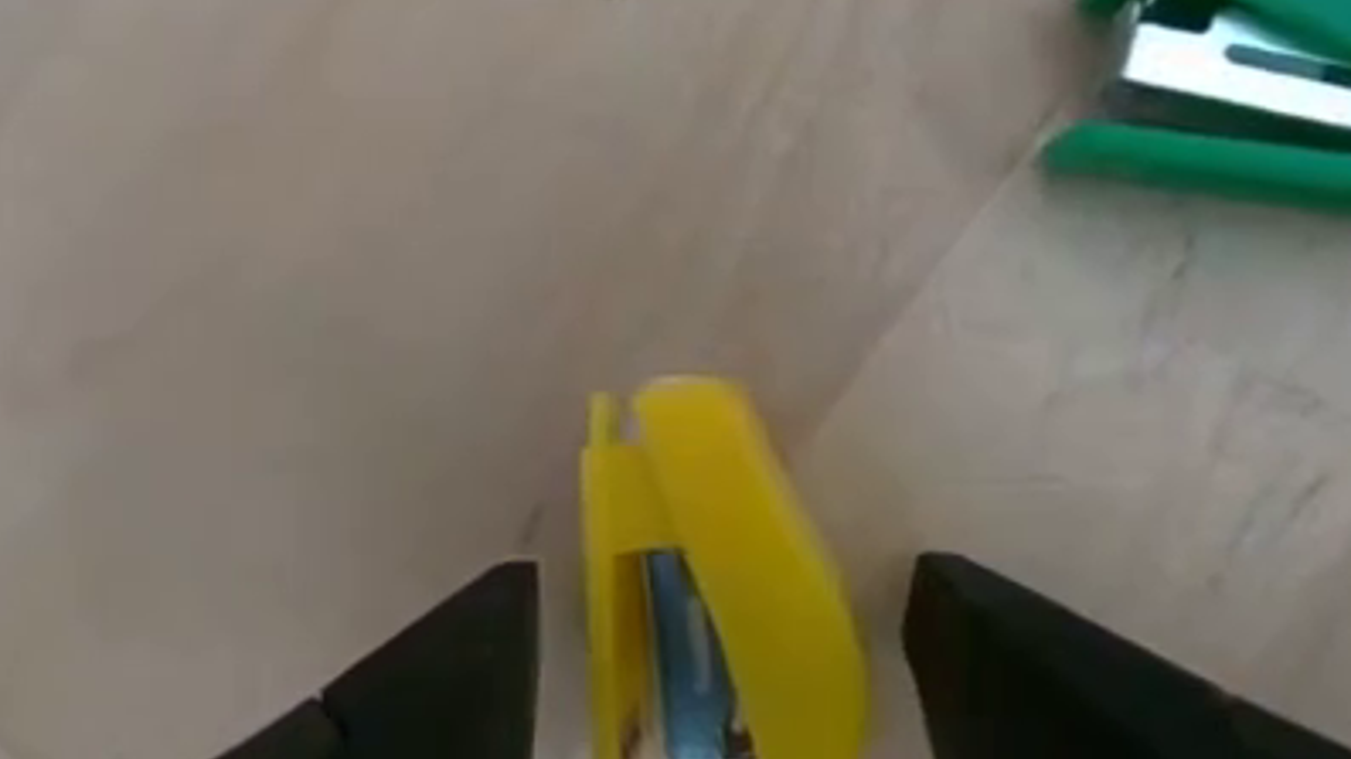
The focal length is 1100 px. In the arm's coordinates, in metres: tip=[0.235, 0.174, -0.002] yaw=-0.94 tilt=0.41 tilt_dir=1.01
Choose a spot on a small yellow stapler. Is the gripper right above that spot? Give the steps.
Small yellow stapler: at (716, 648)
Where the gripper would land: (723, 599)
Error right in the picture ≈ 0.000 m
Error up in the picture ≈ -0.003 m
Picture right, in the arm's axes = (cos(yaw), sin(yaw)) = (cos(-0.94), sin(-0.94)) = (0.590, -0.808)
Picture up, in the arm's axes = (-sin(yaw), cos(yaw)) = (0.808, 0.590)
Move = error right * picture right + error up * picture up = 0.000 * (0.590, -0.808) + (-0.003) * (0.808, 0.590) = (-0.002, -0.002) m
New position = tip + move = (0.235, 0.174) + (-0.002, -0.002) = (0.233, 0.172) m
Distance to move = sqrt((-0.002)^2 + (-0.002)^2) = 0.003 m
Lined up (within 0.02 m)? 0.003 < 0.02, so yes
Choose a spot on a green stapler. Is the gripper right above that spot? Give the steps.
Green stapler: at (1328, 59)
Where the gripper would land: (723, 599)
Error right in the picture ≈ 0.051 m
Error up in the picture ≈ 0.048 m
Picture right, in the arm's axes = (cos(yaw), sin(yaw)) = (cos(-0.94), sin(-0.94)) = (0.590, -0.808)
Picture up, in the arm's axes = (-sin(yaw), cos(yaw)) = (0.808, 0.590)
Move = error right * picture right + error up * picture up = 0.051 * (0.590, -0.808) + 0.048 * (0.808, 0.590) = (0.069, -0.013) m
New position = tip + move = (0.235, 0.174) + (0.069, -0.013) = (0.304, 0.161) m
Distance to move = sqrt(0.069^2 + (-0.013)^2) = 0.070 m
Lined up (within 0.02 m)? 0.070 >= 0.02, so no
